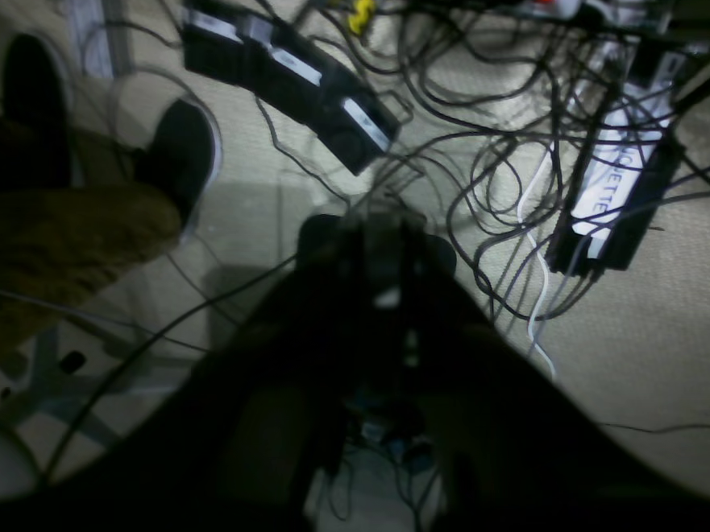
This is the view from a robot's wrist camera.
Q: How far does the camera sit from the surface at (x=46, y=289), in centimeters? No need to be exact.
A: Approx. 54 cm
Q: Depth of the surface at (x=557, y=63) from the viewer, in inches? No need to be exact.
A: Approx. 23 in
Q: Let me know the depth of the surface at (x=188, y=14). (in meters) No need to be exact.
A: Approx. 0.66 m
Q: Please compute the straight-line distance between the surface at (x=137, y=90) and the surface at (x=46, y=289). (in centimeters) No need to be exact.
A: Approx. 38 cm
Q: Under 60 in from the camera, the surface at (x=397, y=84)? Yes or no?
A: Yes
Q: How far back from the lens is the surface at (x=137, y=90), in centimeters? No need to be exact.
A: Approx. 75 cm
